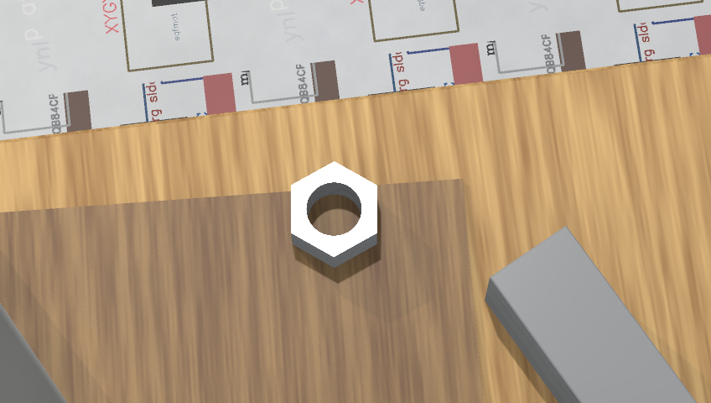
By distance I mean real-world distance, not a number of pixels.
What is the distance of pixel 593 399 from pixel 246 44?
2.573 ft

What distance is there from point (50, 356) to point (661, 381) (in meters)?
0.227

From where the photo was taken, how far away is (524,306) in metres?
0.832

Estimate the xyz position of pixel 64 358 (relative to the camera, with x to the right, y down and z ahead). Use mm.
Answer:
(-109, 59, 863)

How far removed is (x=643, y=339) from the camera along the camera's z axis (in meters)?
0.829

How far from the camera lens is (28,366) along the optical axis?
0.400 meters

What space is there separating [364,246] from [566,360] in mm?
92

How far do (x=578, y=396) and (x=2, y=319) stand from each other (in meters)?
0.475

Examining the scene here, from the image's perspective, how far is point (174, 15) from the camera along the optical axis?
5.169ft

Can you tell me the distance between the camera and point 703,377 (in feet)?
2.831

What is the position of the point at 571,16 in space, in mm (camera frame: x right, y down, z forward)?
(148, -126, 1574)

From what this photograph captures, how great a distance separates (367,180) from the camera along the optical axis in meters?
0.864

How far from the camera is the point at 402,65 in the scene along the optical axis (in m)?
1.565

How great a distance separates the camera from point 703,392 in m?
0.861

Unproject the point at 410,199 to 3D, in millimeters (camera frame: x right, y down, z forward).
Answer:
(21, -1, 879)

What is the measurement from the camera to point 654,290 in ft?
2.861

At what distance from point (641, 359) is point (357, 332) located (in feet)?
0.359

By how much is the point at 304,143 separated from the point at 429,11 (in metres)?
0.700
